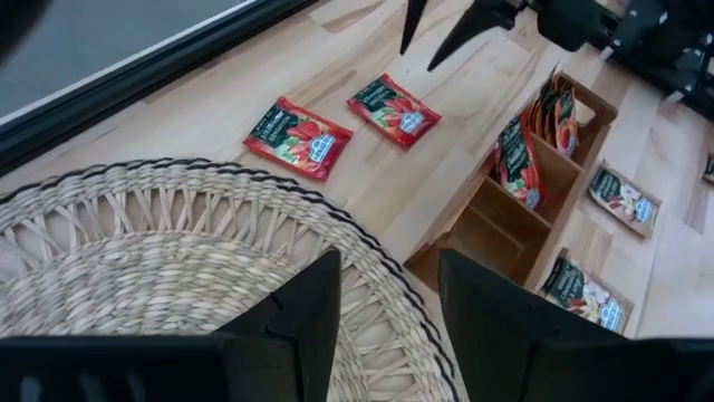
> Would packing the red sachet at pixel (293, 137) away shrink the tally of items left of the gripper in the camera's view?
Yes
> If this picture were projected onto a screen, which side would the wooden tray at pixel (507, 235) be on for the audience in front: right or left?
Right
